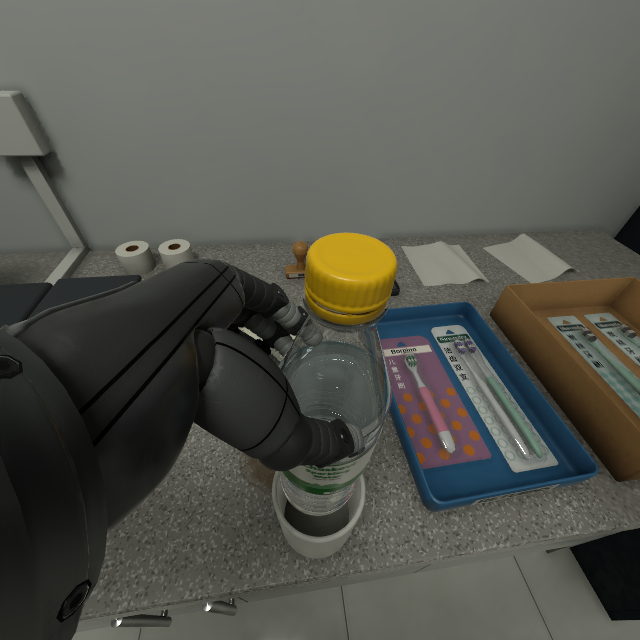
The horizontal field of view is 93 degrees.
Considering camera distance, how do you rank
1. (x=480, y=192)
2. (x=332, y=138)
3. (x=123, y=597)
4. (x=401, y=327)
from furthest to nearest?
(x=480, y=192), (x=332, y=138), (x=401, y=327), (x=123, y=597)

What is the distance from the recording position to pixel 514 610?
946 mm

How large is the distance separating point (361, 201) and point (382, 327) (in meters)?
0.319

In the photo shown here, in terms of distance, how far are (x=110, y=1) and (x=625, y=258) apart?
1100 millimetres

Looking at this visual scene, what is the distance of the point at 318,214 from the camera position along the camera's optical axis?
690 millimetres

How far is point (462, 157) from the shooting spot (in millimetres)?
644

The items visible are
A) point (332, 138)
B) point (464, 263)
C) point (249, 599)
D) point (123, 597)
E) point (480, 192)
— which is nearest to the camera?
point (123, 597)

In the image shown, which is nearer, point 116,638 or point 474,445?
point 474,445

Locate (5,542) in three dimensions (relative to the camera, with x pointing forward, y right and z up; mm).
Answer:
(28, -29, -21)

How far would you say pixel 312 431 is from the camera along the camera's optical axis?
0.325 feet

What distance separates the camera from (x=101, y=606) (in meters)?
0.271

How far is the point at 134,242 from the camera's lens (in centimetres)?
62.0

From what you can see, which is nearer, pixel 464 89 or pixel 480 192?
pixel 464 89

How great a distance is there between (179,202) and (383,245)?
64.9 centimetres

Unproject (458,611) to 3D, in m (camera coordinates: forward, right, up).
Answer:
(0.941, 0.429, -0.902)

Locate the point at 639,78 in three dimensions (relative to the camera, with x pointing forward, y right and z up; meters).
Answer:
(0.583, 0.613, 0.463)

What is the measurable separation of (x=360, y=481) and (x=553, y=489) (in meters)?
0.257

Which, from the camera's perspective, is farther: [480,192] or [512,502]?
[480,192]

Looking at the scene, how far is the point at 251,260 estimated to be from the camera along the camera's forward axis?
665 mm

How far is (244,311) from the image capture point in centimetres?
15.2

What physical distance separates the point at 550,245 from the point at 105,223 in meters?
1.028

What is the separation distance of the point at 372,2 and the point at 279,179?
30.2 cm

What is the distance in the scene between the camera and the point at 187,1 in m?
0.438
